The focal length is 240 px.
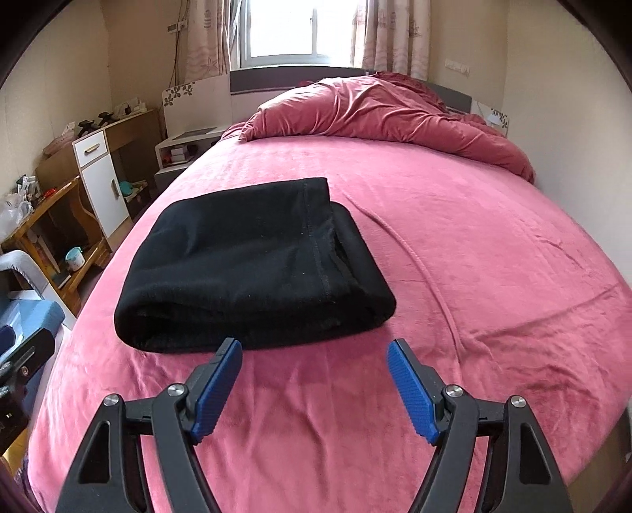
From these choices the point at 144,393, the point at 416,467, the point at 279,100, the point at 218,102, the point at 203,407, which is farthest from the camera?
the point at 218,102

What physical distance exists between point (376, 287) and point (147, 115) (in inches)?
82.86

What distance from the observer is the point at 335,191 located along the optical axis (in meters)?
0.498

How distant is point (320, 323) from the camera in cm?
22.5

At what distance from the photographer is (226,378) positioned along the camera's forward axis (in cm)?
8.8

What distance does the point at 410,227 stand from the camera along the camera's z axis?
1.303ft

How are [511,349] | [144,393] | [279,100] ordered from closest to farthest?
[144,393] → [511,349] → [279,100]

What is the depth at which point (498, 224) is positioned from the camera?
1.456 feet

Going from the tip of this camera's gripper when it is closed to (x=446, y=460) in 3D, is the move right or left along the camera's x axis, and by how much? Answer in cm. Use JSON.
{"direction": "right", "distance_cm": 3.2}

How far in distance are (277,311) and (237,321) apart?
38 millimetres

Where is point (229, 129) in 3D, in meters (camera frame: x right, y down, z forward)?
(-0.518, -0.866, 1.196)

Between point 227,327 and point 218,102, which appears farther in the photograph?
point 218,102

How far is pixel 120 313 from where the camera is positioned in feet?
0.560

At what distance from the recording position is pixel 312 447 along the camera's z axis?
0.560 feet

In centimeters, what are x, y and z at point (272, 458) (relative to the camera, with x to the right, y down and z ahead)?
(-3.7, 15.6, 16.1)

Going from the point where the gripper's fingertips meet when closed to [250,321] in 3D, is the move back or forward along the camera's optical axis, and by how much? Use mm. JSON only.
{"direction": "forward", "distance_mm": 85}

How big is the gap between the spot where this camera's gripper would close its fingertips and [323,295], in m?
0.073

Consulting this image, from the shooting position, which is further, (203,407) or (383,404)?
(383,404)

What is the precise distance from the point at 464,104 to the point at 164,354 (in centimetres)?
229.2

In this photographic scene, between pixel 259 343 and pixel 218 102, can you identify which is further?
pixel 218 102

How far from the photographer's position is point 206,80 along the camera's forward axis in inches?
44.85

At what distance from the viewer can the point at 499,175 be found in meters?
0.796

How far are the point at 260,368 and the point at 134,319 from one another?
0.133 metres

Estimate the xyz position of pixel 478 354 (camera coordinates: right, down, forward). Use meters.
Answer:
(0.190, 0.094, 0.228)

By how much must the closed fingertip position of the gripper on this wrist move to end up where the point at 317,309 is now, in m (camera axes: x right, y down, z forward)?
(0.000, -0.006, 0.077)

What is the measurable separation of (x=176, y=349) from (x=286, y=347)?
4.64 inches

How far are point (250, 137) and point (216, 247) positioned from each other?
2.741 feet
